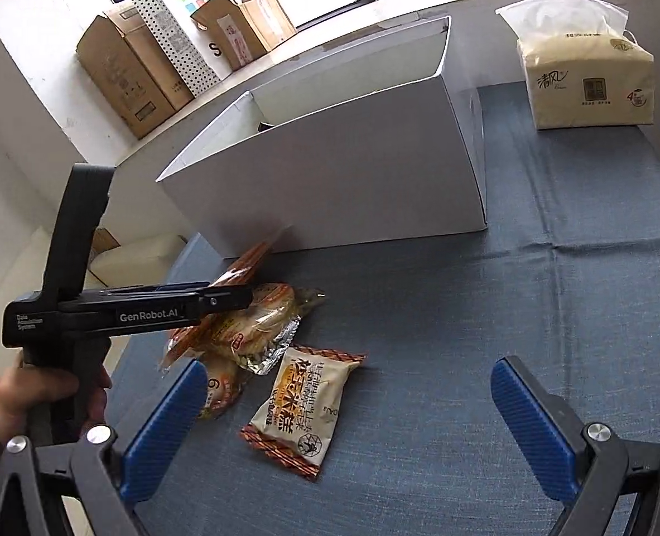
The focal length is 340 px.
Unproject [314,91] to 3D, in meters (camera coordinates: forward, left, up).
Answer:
(0.391, 0.021, 0.221)

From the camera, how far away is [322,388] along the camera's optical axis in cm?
19.0

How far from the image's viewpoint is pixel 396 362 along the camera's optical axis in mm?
199

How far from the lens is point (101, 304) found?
0.153m

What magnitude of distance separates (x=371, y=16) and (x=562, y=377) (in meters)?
0.548

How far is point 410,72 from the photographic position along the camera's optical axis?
331mm

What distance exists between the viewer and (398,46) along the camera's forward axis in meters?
0.313

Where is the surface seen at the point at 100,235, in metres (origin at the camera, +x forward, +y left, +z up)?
(1.093, 0.876, 0.118)

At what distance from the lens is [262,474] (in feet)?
0.610

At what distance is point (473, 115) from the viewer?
0.836 feet

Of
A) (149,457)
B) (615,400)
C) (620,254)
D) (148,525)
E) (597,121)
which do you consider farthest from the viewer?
(597,121)

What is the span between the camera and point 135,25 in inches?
24.73

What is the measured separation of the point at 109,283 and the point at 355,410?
1.335m

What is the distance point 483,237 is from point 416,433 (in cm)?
14.3

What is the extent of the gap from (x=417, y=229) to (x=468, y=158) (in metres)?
0.076

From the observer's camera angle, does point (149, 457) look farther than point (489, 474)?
No

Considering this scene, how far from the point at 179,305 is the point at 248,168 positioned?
0.124 meters

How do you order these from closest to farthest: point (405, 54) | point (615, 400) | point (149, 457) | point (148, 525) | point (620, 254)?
1. point (149, 457)
2. point (615, 400)
3. point (620, 254)
4. point (148, 525)
5. point (405, 54)

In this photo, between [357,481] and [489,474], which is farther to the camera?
[357,481]

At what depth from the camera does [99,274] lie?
1.152 metres

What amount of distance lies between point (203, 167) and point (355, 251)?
0.148 meters

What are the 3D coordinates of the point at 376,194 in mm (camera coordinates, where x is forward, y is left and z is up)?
(239, -33, 52)

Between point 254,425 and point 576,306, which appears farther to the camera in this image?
point 254,425
